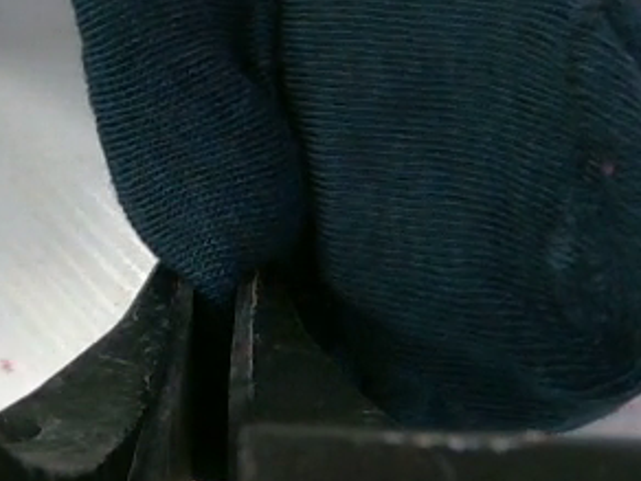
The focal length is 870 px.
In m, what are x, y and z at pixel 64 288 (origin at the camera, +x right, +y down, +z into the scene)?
(-0.054, 0.010, 0.181)

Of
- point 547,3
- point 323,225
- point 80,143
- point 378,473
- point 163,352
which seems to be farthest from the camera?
point 80,143

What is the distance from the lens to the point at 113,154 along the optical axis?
133 mm

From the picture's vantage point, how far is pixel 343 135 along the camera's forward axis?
13.6 cm

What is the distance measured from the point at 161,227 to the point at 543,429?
66 mm

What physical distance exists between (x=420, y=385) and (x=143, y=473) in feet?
0.274

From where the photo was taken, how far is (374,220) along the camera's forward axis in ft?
0.448

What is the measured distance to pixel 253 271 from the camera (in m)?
0.131

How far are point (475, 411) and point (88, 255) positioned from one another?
84mm

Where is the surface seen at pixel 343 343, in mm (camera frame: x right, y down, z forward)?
(4, 17, 144)

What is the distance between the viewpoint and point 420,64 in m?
0.130

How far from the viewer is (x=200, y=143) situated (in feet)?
0.428

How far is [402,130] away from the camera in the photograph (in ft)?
0.436

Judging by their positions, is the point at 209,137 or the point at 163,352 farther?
the point at 209,137

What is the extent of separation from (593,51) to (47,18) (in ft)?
0.347

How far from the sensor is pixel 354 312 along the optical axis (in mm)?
141

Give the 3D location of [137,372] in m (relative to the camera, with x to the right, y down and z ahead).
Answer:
(-0.019, 0.014, 0.091)

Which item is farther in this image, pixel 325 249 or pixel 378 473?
pixel 325 249

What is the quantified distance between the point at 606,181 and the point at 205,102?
59 millimetres

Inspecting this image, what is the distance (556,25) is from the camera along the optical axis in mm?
120

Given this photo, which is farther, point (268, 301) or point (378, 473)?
point (268, 301)

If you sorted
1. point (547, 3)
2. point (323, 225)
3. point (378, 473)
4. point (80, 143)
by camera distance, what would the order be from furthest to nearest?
point (80, 143) → point (323, 225) → point (547, 3) → point (378, 473)

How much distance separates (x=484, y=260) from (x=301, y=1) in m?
0.049
